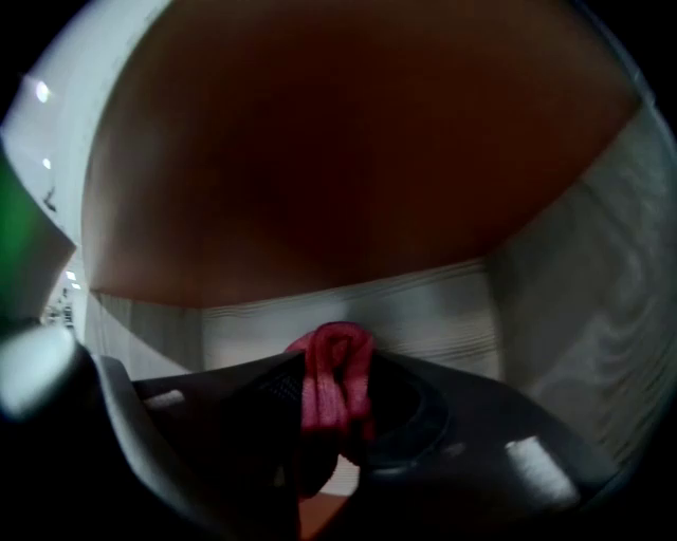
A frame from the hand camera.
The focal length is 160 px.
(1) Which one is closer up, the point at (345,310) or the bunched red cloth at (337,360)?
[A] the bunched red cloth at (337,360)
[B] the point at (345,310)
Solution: [A] the bunched red cloth at (337,360)
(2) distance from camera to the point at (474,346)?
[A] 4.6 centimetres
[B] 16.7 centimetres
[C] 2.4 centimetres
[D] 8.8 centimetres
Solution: [D] 8.8 centimetres
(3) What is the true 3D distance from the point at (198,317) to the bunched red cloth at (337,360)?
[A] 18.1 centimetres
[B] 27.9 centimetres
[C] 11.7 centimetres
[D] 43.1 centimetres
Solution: [A] 18.1 centimetres
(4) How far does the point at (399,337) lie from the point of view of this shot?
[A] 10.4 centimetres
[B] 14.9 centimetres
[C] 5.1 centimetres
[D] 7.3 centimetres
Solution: [A] 10.4 centimetres
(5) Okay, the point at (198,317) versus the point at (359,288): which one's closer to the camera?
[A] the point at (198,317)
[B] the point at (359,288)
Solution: [B] the point at (359,288)
